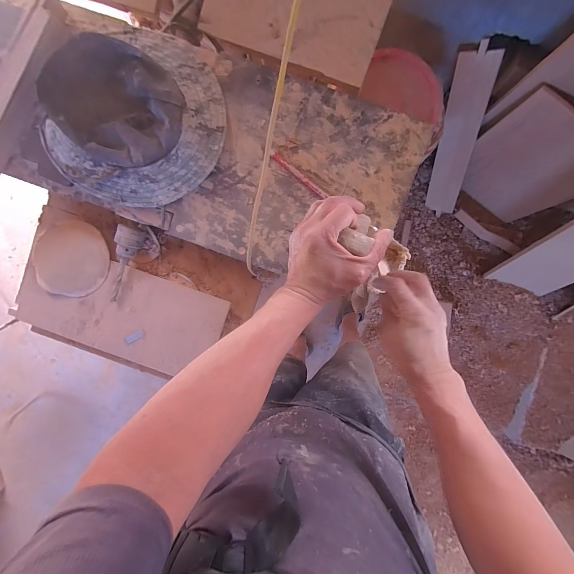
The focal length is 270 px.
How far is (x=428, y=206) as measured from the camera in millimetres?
1178

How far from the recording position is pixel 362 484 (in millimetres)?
322

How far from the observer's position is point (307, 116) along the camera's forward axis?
19.54 inches

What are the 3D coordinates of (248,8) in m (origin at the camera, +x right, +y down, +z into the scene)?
(-0.069, -0.502, 0.494)

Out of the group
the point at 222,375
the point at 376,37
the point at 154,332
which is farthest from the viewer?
the point at 154,332

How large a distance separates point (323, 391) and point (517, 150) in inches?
37.69

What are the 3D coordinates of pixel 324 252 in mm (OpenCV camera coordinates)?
(40, -38, 298)

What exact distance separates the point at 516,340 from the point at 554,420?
1.222 feet

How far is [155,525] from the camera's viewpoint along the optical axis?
18.9cm

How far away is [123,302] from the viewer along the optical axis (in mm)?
625

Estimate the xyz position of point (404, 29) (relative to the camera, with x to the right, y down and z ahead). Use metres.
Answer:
(0.329, -0.723, 0.770)

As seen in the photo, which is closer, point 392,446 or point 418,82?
point 392,446

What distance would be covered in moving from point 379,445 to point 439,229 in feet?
3.34

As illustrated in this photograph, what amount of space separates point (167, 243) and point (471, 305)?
1.21 metres

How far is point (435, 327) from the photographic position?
1.041 feet

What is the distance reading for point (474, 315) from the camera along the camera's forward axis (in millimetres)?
1191

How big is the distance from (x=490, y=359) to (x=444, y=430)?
1220mm

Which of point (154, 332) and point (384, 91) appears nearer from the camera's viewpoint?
point (154, 332)

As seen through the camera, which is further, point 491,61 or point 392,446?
point 491,61

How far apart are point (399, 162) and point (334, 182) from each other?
11.9cm

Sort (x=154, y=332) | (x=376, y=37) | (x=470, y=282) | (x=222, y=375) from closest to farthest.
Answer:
1. (x=222, y=375)
2. (x=376, y=37)
3. (x=154, y=332)
4. (x=470, y=282)

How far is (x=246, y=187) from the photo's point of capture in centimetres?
51.8

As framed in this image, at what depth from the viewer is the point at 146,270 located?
2.020ft
